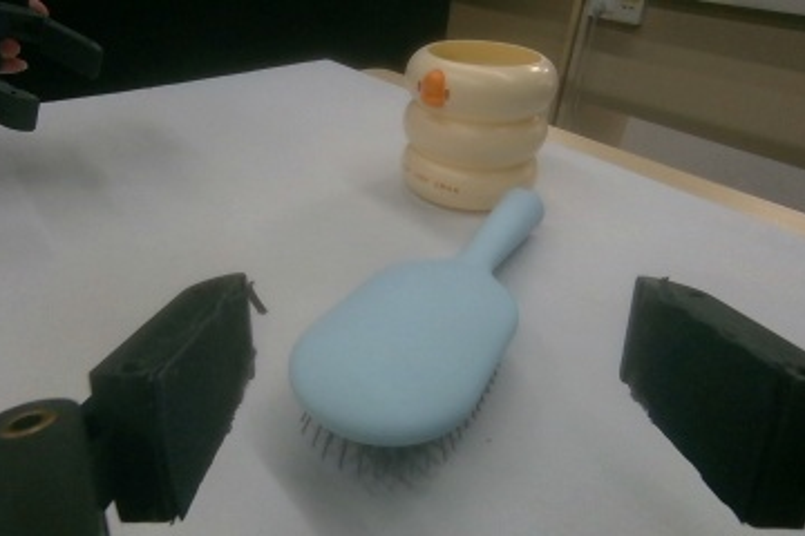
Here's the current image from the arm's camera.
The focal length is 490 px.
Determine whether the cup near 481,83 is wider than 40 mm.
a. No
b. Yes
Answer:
b
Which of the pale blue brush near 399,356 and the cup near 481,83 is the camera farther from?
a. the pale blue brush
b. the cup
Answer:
b
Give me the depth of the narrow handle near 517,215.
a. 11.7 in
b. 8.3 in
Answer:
a
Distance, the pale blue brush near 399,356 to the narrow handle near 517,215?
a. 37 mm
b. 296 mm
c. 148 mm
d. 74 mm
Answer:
c
